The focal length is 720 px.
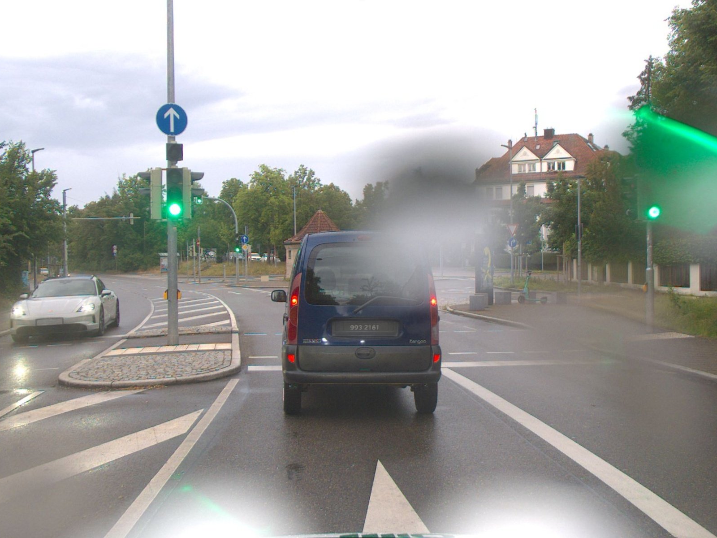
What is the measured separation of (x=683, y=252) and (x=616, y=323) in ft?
74.5

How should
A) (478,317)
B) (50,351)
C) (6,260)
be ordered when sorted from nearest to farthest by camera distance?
(50,351)
(478,317)
(6,260)

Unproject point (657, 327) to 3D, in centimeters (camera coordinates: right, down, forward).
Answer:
(652, 120, 1579)

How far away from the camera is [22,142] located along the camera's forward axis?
3778cm

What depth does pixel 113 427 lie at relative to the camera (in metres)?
7.06

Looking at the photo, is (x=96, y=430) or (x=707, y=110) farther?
(x=707, y=110)

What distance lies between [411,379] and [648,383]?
4.14 meters

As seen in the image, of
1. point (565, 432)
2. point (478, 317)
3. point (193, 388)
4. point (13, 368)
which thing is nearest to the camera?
point (565, 432)

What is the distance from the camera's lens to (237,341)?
1408 centimetres

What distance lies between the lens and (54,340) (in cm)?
1660

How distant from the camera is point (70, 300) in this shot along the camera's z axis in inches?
671

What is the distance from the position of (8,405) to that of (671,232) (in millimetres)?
37555

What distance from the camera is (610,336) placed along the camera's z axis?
48.7ft

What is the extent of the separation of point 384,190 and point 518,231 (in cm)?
3224

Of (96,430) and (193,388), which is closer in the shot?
(96,430)

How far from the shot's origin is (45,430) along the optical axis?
7047mm

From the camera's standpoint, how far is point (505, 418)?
294 inches

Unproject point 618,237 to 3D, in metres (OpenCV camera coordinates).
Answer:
(14.92, -1.72, 41.52)

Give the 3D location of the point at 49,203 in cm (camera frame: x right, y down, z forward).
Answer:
(-1642, -331, 3853)

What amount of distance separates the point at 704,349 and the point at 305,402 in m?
7.72

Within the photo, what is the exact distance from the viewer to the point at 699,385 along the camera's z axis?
928 cm

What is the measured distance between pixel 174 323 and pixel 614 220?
93.5ft

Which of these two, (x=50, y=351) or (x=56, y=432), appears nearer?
(x=56, y=432)
